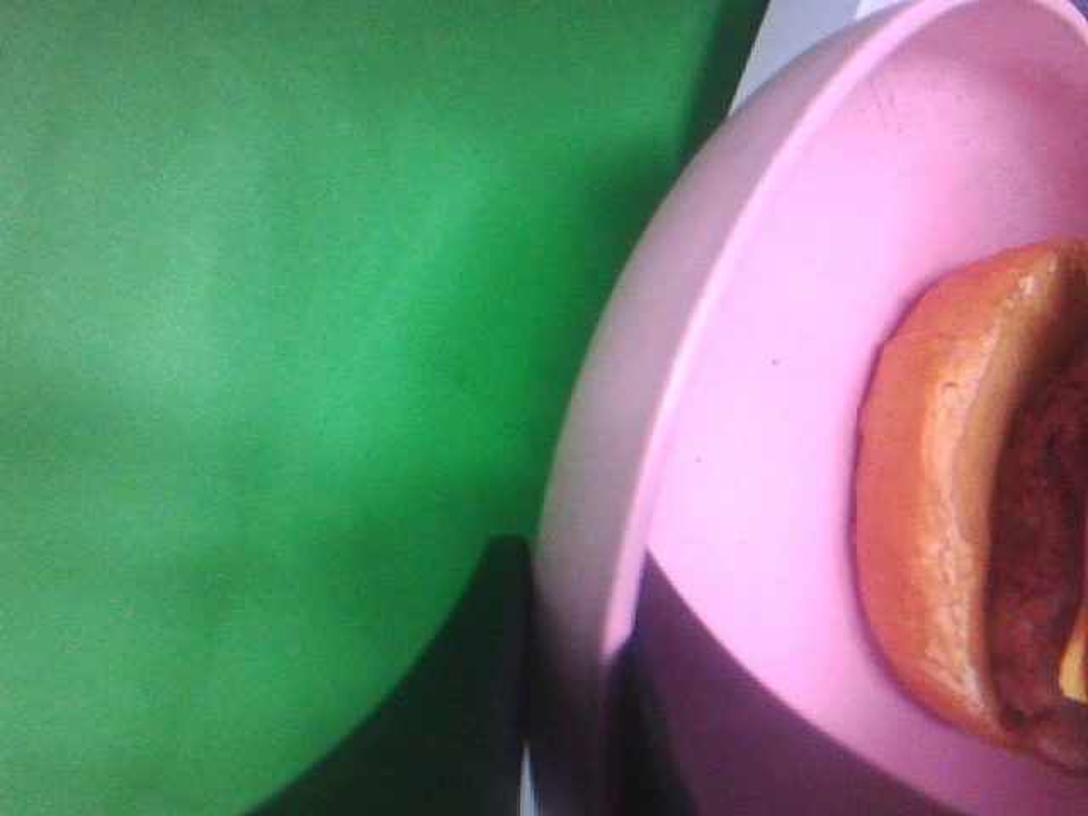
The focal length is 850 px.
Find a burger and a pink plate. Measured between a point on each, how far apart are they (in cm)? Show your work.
Burger: at (971, 512), depth ≈ 15.2 cm
Pink plate: at (748, 425), depth ≈ 14.4 cm
Offset across the image ≈ 4.4 cm
Depth offset = 15.2 − 14.4 = 0.8 cm
Straight-line distance = √(offset across the image² + depth offset²) = √(4.4² + 0.8²) = 4.5 cm
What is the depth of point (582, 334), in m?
0.206
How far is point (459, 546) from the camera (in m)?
0.200
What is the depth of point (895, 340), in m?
0.159
